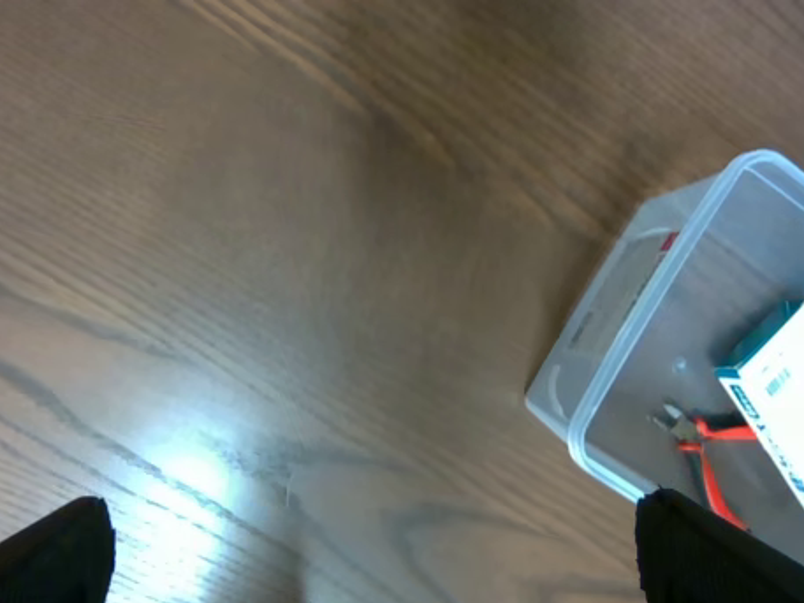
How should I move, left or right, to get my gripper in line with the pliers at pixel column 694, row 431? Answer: From the hand's current position, the pliers at pixel column 694, row 431 is to the right.
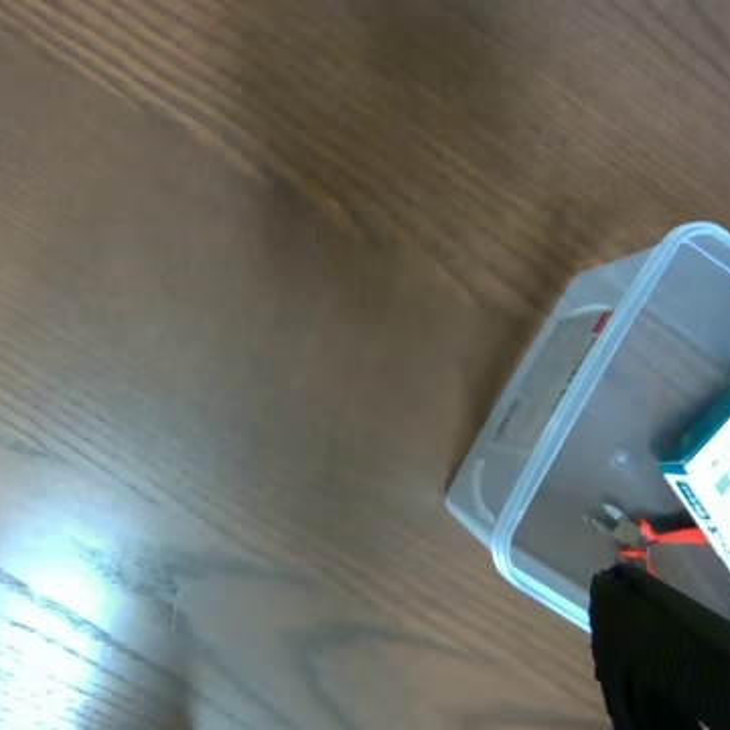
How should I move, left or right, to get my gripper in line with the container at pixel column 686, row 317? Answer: From the hand's current position, the container at pixel column 686, row 317 is to the right.
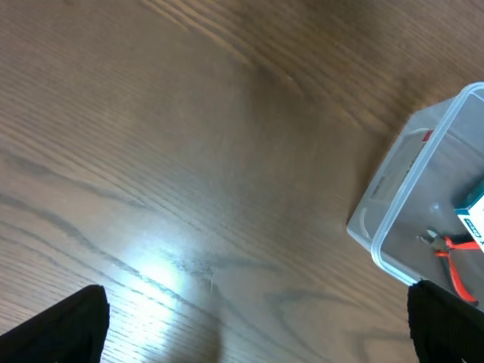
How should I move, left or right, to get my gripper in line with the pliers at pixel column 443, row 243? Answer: From the hand's current position, the pliers at pixel column 443, row 243 is to the right.
